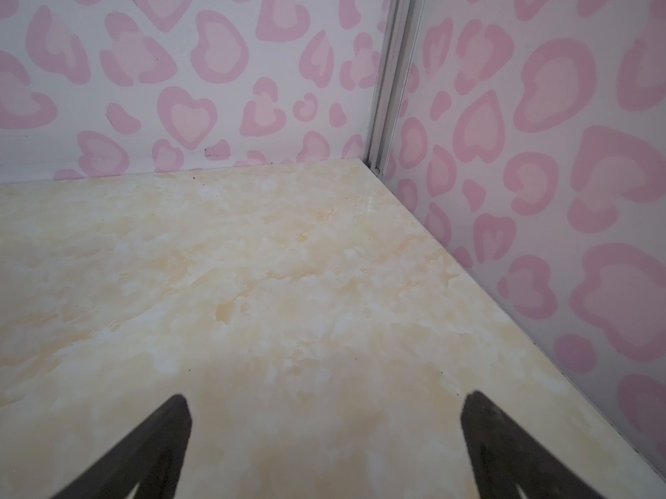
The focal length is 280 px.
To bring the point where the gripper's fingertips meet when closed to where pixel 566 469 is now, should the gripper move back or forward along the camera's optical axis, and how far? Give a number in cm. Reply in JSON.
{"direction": "back", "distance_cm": 3.0}

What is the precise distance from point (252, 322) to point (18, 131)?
37.3 cm

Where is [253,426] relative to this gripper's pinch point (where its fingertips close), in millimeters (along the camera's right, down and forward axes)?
(-45, 51, 75)

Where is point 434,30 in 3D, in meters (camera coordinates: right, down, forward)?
(0.132, -0.268, 0.371)

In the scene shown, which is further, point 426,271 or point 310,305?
point 426,271

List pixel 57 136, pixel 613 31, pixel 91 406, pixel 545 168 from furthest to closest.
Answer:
pixel 57 136, pixel 545 168, pixel 613 31, pixel 91 406

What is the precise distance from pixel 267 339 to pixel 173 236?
0.155 metres

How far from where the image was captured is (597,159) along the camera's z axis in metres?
0.240

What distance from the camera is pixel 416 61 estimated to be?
1.335 ft

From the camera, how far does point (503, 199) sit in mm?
319

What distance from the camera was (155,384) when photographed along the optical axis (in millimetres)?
179

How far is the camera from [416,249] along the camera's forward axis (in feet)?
1.033

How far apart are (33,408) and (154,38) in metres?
0.358

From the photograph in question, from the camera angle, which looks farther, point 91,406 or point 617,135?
point 617,135

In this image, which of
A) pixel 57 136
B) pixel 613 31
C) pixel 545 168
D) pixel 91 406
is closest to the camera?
pixel 91 406

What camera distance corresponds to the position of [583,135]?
24.7 centimetres

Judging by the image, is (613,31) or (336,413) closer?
(336,413)

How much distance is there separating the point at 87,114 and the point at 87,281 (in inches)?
9.03

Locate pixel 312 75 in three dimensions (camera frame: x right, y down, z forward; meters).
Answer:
(-0.031, -0.236, 0.406)

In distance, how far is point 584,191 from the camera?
0.251 meters

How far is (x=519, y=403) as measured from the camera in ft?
0.662

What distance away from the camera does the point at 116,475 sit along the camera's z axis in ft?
0.200

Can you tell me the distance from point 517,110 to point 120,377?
16.07 inches

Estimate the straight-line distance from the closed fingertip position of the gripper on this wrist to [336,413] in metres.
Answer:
0.100

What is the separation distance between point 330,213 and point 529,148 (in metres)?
0.216

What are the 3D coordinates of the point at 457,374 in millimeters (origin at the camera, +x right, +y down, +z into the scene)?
(93, 88, 212)

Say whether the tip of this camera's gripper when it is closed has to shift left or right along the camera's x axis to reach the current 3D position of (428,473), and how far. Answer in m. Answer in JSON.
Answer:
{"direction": "right", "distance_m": 0.060}
